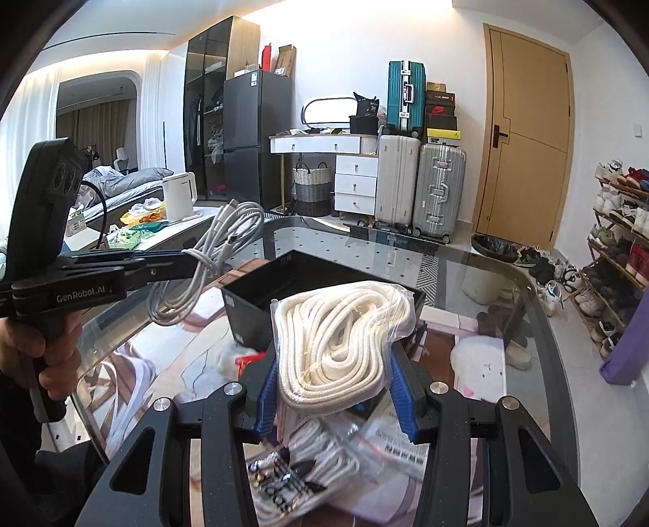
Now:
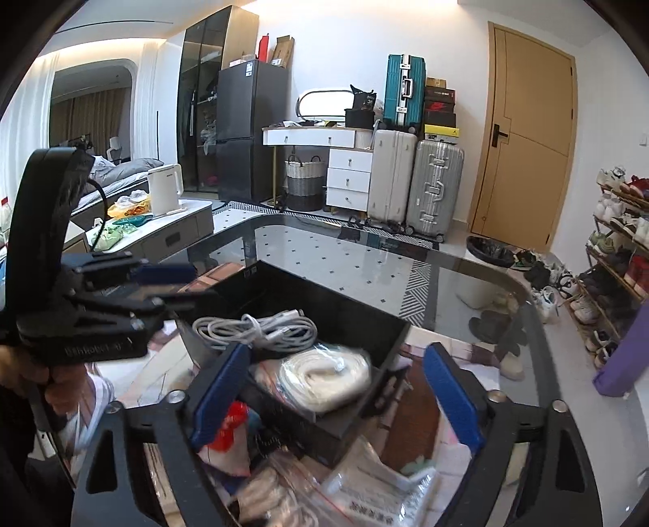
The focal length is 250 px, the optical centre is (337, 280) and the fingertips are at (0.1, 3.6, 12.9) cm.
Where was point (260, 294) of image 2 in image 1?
[285, 285]
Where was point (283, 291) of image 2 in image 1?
[305, 283]
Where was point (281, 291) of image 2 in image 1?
[303, 283]
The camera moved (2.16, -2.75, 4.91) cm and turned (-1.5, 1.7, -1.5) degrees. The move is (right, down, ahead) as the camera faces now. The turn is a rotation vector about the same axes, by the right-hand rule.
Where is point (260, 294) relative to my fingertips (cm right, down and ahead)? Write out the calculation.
Match in image 1: (285, 285)
Lens distortion: too large to triangulate
Depth ~ 28.0 cm
Right of the camera ~ -8.9 cm
Down from the camera ~ 1.7 cm
Offset = (right, down, depth) - fingertips = (-8.9, 1.7, 28.0) - (0.1, 3.6, 12.9) = (-9.0, -1.9, 15.1) cm
If I closed now, would that point be between the fingertips? no
